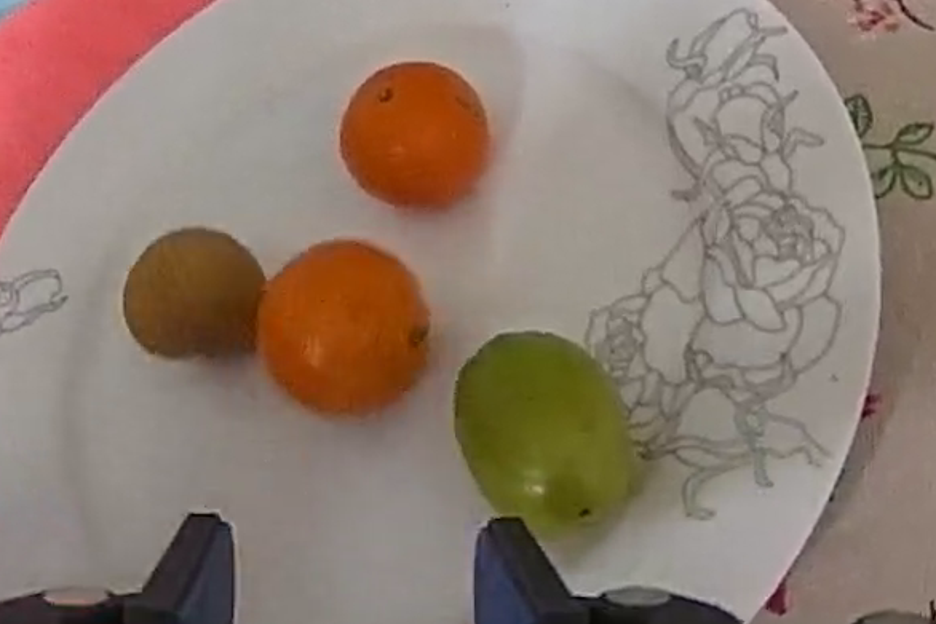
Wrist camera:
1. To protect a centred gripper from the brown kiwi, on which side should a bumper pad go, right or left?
left
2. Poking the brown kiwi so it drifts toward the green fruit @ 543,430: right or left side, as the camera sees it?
left
